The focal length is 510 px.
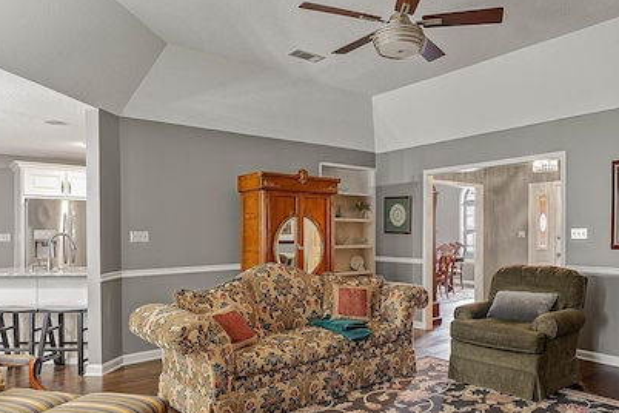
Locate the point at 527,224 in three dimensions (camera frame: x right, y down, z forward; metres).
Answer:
(3.60, 0.29, 7.94)

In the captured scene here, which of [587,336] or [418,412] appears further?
[587,336]

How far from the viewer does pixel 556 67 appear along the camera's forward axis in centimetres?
449

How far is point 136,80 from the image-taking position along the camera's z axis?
4.88 metres

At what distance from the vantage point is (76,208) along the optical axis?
775cm

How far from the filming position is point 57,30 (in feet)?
12.6

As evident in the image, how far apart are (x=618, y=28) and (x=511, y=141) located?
5.71 feet

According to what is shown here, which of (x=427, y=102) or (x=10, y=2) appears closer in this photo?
(x=10, y=2)

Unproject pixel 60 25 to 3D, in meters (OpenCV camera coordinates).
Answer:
(-1.68, -1.24, 3.81)

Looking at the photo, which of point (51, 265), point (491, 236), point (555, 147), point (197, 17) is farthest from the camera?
point (491, 236)

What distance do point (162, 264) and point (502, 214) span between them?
5.57 meters

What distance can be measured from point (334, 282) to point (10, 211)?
552 centimetres

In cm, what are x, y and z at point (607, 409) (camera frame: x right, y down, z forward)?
(213, 145, 331)

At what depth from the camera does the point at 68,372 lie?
4.96m

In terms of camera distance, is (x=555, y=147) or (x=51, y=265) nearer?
(x=555, y=147)

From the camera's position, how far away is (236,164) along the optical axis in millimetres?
5951

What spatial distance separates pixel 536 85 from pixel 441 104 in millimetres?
1175

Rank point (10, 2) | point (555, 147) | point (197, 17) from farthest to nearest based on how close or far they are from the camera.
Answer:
point (555, 147)
point (197, 17)
point (10, 2)

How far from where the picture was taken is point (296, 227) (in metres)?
5.74

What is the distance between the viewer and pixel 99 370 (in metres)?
4.82

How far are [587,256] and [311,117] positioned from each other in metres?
3.46

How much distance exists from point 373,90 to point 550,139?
2107 millimetres

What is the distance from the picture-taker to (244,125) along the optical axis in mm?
5927
